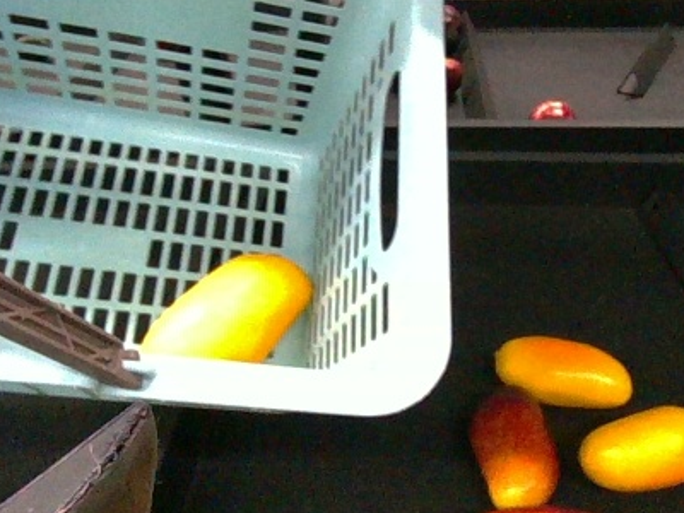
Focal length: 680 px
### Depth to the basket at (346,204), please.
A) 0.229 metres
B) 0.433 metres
B

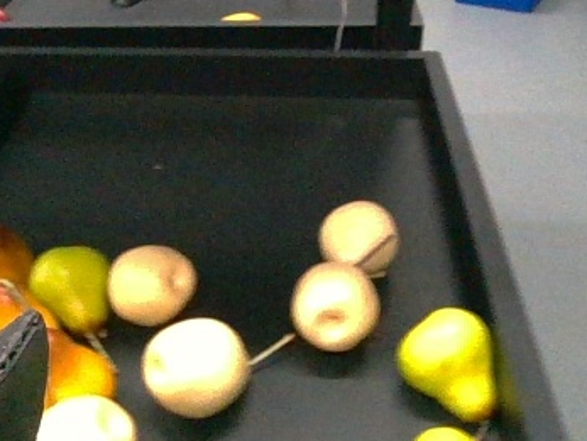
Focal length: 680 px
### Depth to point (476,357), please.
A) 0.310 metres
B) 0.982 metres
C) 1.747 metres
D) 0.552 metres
D

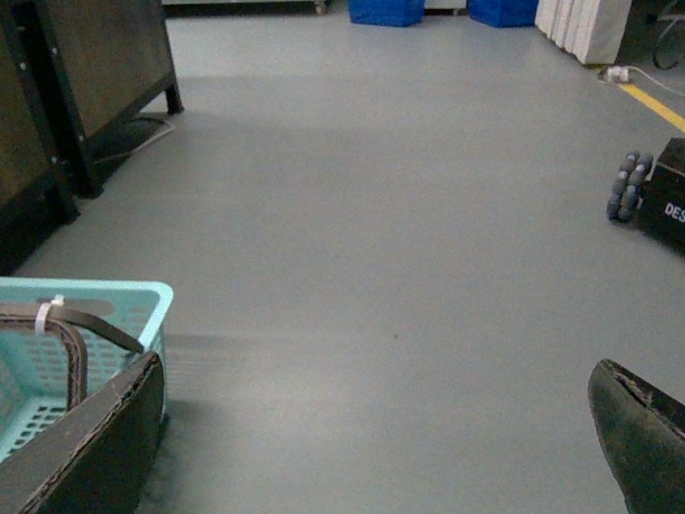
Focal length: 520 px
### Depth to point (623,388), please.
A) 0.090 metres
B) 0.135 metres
A

